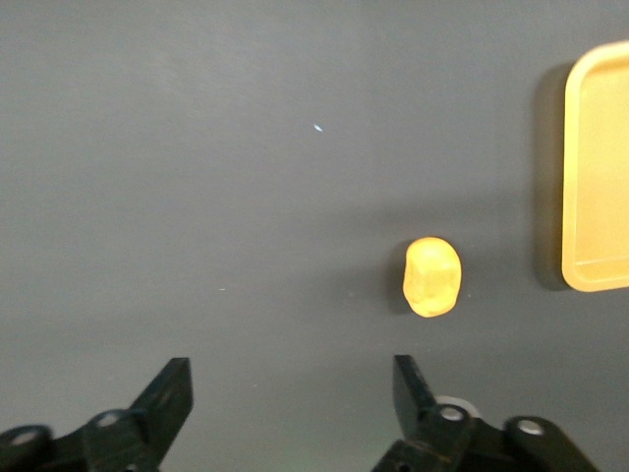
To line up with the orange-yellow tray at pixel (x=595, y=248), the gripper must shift right.
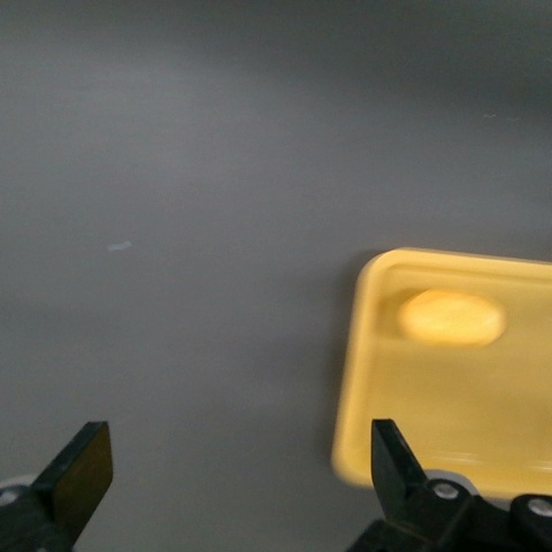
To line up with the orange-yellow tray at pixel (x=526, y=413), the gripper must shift right.
